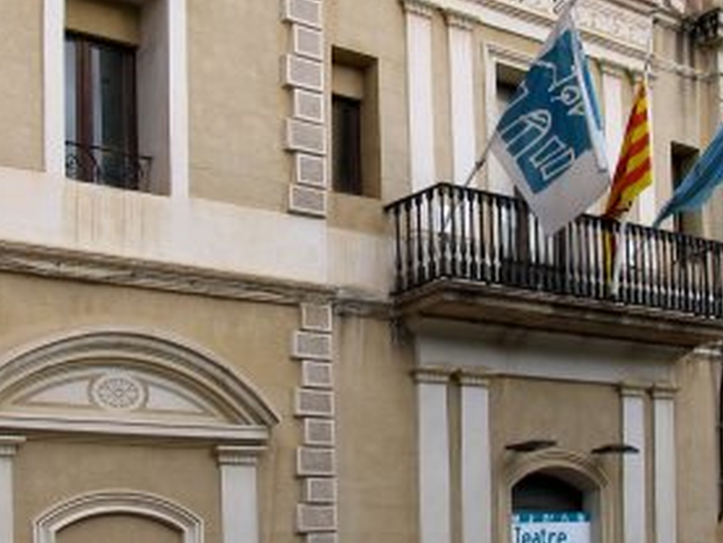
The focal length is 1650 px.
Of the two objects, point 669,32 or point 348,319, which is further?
point 669,32

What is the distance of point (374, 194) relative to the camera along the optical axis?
1500 cm

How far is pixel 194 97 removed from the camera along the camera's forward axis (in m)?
13.4

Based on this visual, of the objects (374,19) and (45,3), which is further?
(374,19)

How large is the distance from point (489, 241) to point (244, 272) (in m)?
2.63

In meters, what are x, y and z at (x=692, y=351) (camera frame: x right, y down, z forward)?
(3.60, 0.86, 18.08)

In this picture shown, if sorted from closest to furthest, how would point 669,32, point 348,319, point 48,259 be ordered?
point 48,259
point 348,319
point 669,32

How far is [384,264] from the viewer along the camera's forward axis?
585 inches

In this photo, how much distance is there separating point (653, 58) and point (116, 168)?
7.47 meters

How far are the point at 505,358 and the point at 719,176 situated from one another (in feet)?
9.22

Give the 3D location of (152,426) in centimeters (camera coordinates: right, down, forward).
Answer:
(-161, 119, 1268)

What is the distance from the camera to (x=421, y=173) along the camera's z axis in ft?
50.3

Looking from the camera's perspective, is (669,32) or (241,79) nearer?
(241,79)

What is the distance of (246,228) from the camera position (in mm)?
13574

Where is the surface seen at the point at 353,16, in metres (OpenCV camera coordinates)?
(-0.07, -2.31, 14.98)

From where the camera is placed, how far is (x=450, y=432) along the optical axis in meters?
15.2

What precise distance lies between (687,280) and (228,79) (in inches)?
234

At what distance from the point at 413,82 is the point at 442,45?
1.95 ft

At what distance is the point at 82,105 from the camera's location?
13.1 meters

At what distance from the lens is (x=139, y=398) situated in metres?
12.7

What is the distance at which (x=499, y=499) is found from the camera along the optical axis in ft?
51.2

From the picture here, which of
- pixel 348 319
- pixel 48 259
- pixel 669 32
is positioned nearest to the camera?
pixel 48 259

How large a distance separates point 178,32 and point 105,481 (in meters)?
3.65
